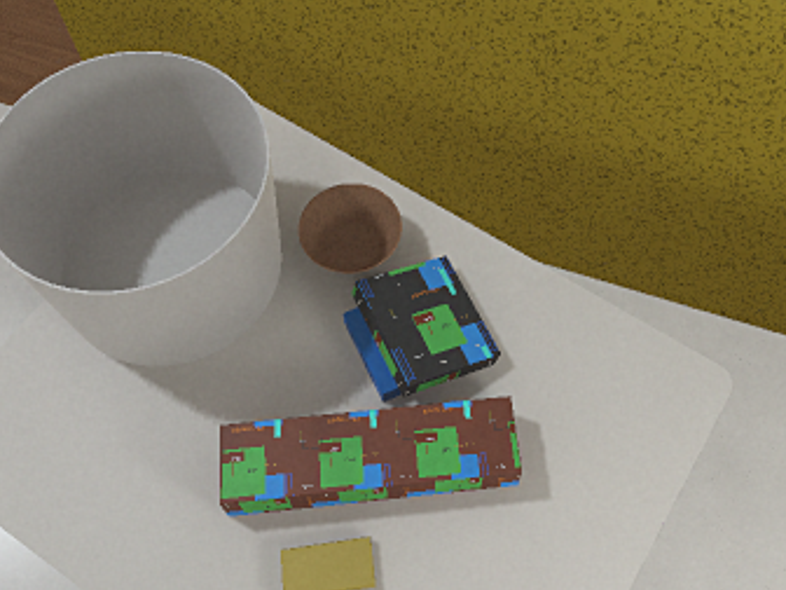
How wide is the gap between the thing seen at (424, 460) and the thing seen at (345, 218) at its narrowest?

around 12.7cm

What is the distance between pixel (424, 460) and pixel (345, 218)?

around 25.6cm

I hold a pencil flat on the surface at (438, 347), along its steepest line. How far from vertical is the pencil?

around 73 deg

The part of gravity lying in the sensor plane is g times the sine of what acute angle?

around 25 deg

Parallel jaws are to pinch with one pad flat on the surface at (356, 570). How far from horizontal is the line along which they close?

around 90 deg

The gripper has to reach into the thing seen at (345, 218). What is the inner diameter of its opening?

around 9.1cm

